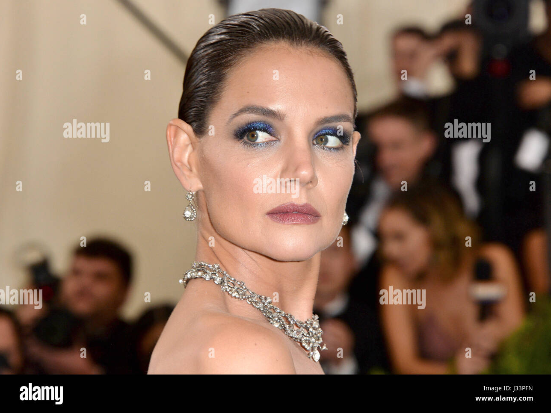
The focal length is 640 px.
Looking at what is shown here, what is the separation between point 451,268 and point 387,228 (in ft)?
1.52

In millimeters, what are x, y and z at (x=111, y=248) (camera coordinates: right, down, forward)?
(-1129, 286, 4423)

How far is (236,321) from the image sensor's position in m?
1.21

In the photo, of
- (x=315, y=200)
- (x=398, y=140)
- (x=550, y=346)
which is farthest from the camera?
(x=398, y=140)

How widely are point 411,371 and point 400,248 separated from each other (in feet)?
2.42

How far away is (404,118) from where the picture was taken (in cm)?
420

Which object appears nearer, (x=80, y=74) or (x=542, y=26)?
(x=542, y=26)

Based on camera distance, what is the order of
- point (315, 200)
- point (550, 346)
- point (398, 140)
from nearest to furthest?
point (315, 200) < point (550, 346) < point (398, 140)

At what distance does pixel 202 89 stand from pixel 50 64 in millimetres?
3902

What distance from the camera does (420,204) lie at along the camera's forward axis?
3.94 meters

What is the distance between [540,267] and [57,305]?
9.97 ft

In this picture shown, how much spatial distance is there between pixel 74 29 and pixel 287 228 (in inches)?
164

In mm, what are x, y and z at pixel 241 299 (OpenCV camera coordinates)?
(-75, 207, 1433)

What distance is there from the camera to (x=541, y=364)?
3.39 m

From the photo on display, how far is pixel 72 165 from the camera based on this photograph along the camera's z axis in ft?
16.2

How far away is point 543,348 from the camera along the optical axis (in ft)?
11.4

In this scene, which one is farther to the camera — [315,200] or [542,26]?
[542,26]

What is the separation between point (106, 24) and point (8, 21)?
712mm

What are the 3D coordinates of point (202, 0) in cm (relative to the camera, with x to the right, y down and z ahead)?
(-57, -162, 507)

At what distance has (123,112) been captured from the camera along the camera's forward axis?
510cm

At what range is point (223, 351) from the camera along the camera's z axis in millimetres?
1133

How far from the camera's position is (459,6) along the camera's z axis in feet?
15.7

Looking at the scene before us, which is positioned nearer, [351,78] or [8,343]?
[351,78]
